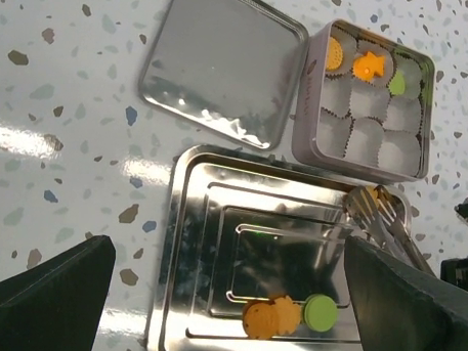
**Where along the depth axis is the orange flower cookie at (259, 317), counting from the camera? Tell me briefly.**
46 centimetres.

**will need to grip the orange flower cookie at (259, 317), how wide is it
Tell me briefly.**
4 centimetres

